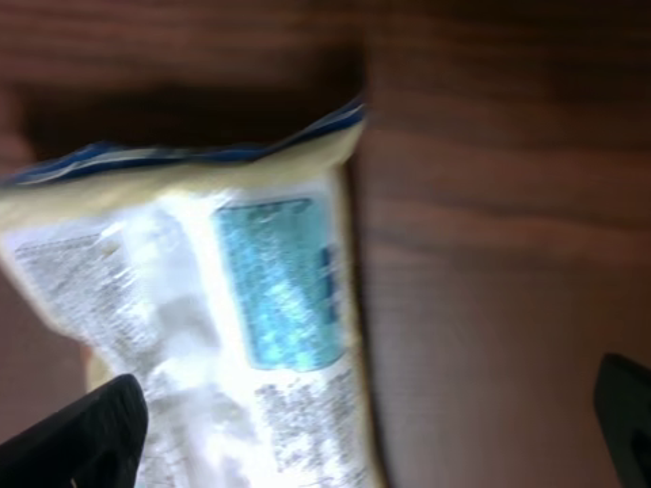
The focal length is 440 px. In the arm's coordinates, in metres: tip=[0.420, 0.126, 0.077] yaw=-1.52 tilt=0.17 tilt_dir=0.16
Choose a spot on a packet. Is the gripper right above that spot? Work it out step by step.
Packet: at (170, 250)
Where the gripper would land: (363, 274)
Offset right in the image ≈ -0.060 m
Offset up in the image ≈ 0.019 m
Image right, in the arm's axes = (cos(yaw), sin(yaw)) = (cos(-1.52), sin(-1.52)) = (0.051, -0.999)
Image up, in the arm's axes = (-sin(yaw), cos(yaw)) = (0.999, 0.051)
Move = offset right × image right + offset up × image up = -0.060 × (0.051, -0.999) + 0.019 × (0.999, 0.051) = (0.016, 0.061) m
Target = tip + move = (0.420, 0.126) + (0.016, 0.061) = (0.436, 0.187) m
Length of the move = √(0.016² + 0.061²) = 0.063 m
Lined up (within 0.02 m)? 0.063 ≥ 0.02, so no
